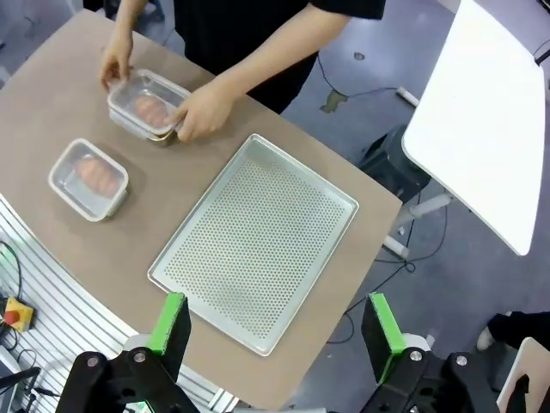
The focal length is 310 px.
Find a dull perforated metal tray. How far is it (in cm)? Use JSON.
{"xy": [253, 247], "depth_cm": 66.3}
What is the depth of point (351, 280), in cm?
68.0
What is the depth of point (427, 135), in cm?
80.8
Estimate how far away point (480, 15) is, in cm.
107.0
